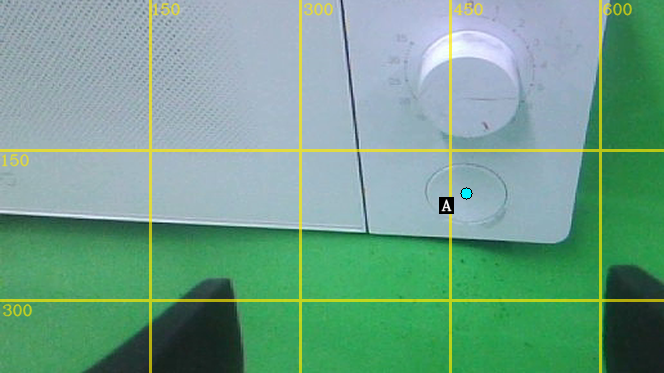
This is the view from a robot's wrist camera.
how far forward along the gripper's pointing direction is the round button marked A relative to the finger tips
16.0 cm more.
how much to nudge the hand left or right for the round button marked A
Roughly 2.2 cm to the right.
